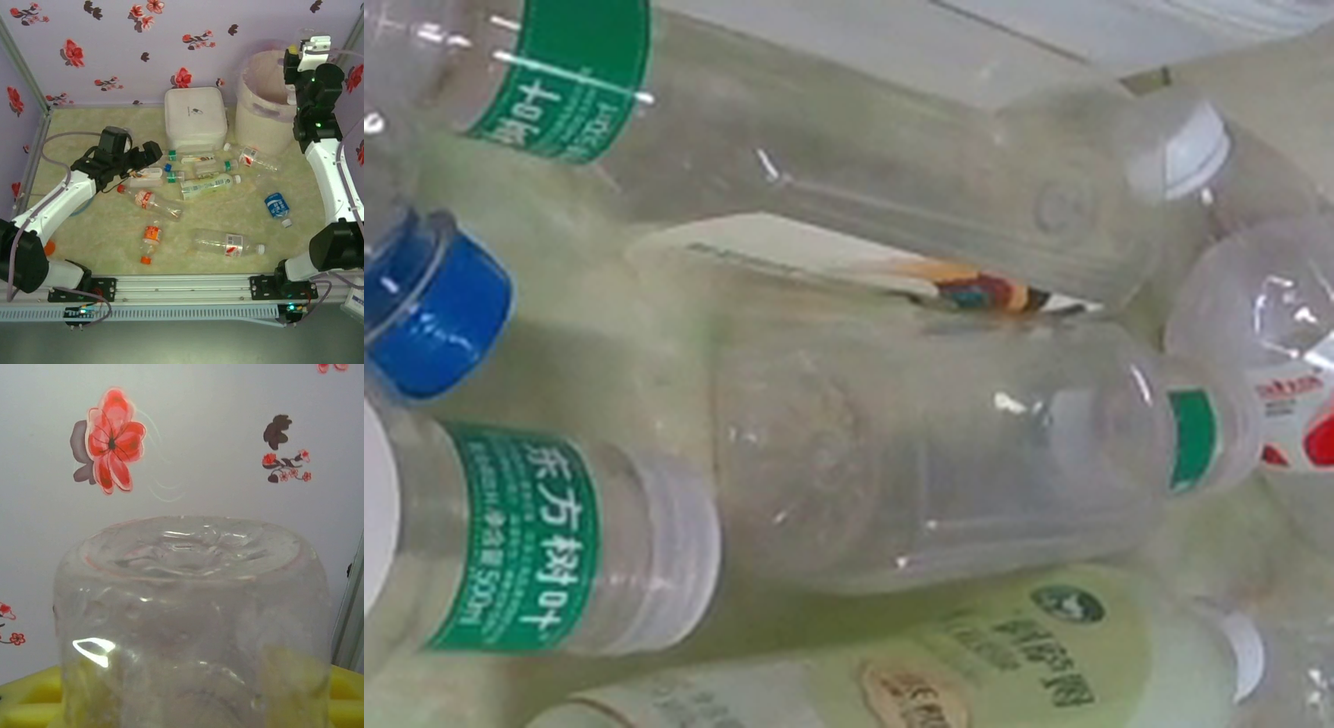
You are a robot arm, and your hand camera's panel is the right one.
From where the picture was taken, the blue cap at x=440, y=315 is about 9.3 in away.
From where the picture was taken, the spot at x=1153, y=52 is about 14.3 in away.
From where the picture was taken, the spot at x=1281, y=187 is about 17.2 in away.
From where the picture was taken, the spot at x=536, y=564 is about 9.3 in away.
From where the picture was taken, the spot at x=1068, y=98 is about 15.5 in away.
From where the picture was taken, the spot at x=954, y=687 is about 12.0 in away.
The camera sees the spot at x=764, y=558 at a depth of 12.5 in.
